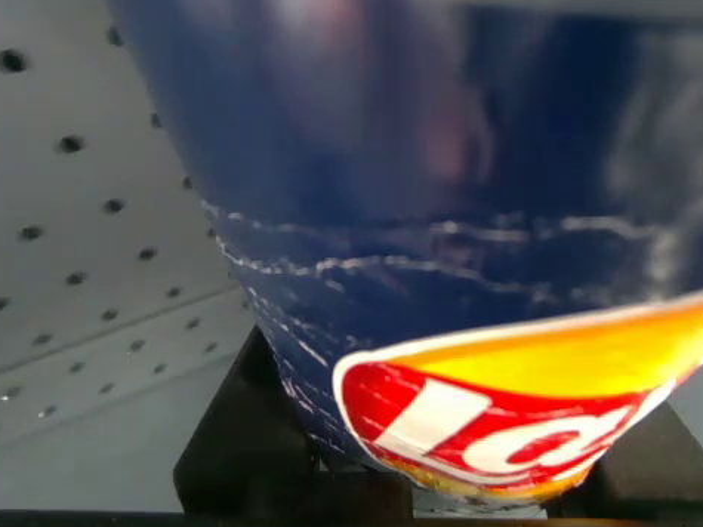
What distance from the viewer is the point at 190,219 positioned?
168 millimetres

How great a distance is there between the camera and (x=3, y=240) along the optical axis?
0.483 ft

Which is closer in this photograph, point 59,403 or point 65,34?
point 65,34

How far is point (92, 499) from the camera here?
20.8 centimetres

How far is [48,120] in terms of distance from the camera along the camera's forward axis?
126 mm

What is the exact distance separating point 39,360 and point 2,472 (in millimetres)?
68

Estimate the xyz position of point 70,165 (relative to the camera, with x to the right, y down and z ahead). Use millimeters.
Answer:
(-77, -27, 137)

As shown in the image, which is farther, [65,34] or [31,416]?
[31,416]

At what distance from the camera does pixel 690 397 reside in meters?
0.220

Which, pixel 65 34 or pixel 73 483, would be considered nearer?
pixel 65 34

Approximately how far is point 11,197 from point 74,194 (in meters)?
0.015

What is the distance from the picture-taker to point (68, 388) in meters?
0.212

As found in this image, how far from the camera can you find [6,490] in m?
0.213

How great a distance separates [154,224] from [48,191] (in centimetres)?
3.2

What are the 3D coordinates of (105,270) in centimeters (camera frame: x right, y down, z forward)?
(-8.4, 0.2, 17.0)

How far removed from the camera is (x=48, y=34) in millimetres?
112

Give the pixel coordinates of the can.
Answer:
[471, 293]
